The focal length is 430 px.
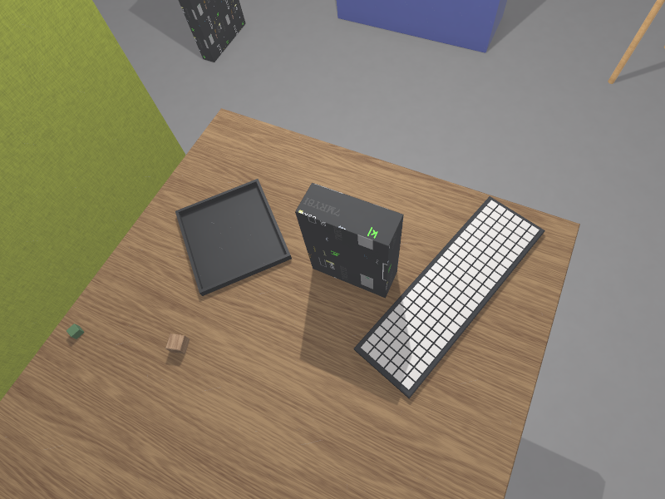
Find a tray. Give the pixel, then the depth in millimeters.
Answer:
(231, 237), 936 millimeters

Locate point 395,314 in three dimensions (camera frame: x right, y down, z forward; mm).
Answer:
(118, 123, 813)

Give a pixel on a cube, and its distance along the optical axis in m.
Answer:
(177, 343), 0.812 m

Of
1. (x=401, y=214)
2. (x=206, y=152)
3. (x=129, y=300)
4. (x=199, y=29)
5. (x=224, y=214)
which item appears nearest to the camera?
(x=401, y=214)

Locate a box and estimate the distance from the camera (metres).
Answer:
[351, 238], 0.681 metres

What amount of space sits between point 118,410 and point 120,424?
0.086ft

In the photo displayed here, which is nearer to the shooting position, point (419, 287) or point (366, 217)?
point (366, 217)

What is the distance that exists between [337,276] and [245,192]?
0.303 meters

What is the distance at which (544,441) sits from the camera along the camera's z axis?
1410 millimetres

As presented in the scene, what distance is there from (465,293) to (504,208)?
21.1 cm

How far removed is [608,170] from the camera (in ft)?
6.053

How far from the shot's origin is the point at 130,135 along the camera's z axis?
1.237 m

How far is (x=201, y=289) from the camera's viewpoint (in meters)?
0.872

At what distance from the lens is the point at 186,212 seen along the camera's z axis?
97.2cm

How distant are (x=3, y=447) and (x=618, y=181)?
2.170 meters

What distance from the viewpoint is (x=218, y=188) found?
100.2 centimetres

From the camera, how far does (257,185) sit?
0.992m

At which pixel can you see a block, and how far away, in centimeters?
[75,331], 85.2 centimeters

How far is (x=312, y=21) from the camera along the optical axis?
245.2 cm

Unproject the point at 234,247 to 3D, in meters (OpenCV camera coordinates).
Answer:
(-0.209, -0.004, 0.924)

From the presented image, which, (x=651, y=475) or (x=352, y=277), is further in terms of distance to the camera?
(x=651, y=475)
